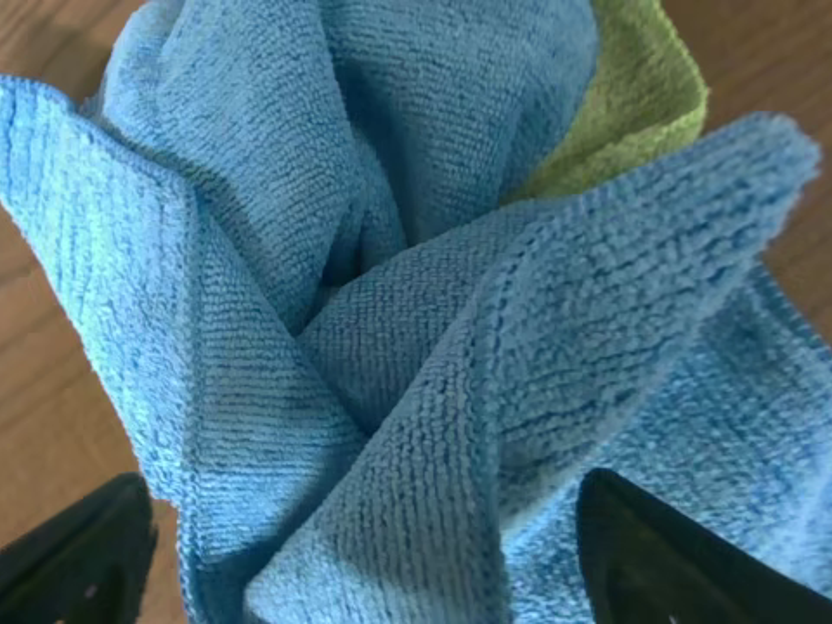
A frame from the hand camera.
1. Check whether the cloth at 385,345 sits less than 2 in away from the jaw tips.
Yes.
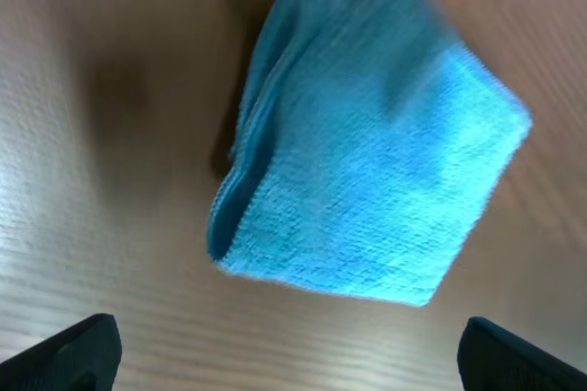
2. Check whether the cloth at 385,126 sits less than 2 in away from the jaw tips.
No.
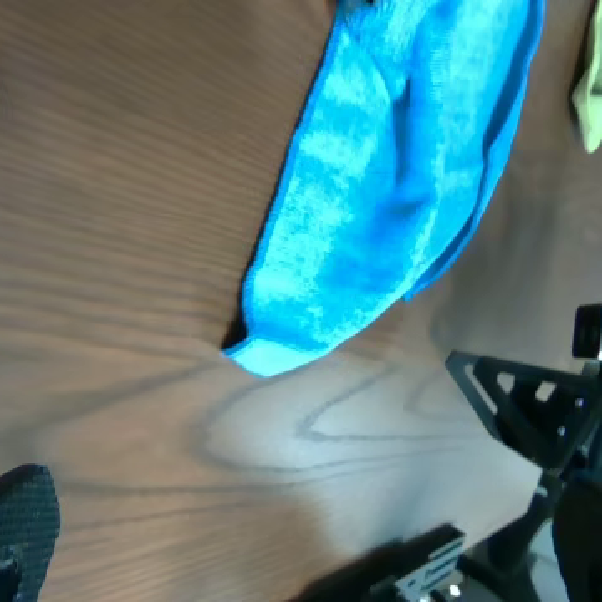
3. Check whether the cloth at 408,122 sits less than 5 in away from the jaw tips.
No.
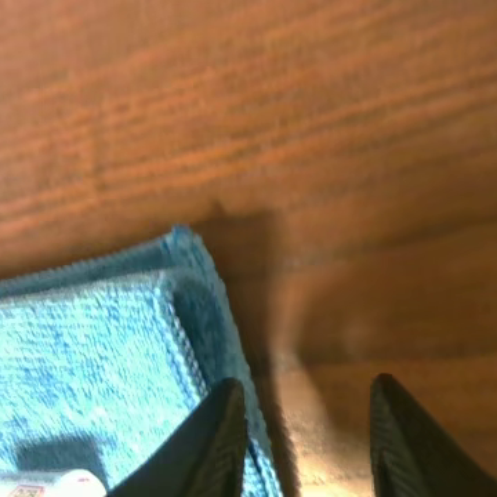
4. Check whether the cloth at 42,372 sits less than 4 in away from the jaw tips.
Yes.
